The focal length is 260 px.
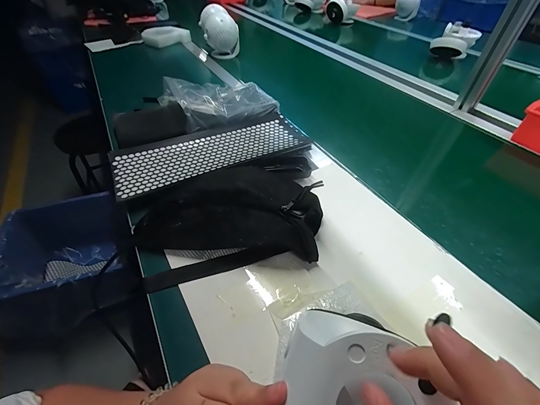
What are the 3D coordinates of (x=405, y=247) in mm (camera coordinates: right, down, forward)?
(200, 66, 378)

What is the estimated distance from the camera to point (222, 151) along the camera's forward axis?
0.504m

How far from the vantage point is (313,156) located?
55.8cm

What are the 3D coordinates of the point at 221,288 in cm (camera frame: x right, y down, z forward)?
(-6.4, 11.3, 33.6)

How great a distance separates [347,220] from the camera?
40.2 cm

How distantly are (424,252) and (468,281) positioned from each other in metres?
0.061

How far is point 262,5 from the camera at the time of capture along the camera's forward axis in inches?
68.50

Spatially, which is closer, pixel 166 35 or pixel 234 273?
pixel 234 273

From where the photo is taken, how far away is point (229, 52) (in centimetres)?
93.2

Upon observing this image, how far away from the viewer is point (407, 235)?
1.284ft

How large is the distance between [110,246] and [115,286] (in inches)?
16.51

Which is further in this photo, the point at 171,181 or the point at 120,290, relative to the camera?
the point at 120,290

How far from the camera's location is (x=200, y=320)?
306mm

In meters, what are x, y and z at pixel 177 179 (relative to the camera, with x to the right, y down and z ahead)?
(-0.159, -0.041, 0.445)

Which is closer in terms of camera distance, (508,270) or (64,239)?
(508,270)

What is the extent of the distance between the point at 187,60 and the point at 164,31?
17.7 centimetres

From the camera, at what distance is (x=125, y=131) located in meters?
0.594

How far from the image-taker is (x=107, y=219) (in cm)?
113.3

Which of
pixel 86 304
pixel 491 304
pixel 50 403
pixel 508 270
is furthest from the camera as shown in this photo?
pixel 86 304

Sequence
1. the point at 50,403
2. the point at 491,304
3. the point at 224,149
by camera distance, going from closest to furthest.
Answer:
the point at 50,403 < the point at 491,304 < the point at 224,149

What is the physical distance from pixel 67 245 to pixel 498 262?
57.87 inches

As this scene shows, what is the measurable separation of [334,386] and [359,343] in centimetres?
3.0

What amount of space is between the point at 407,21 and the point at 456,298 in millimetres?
1577
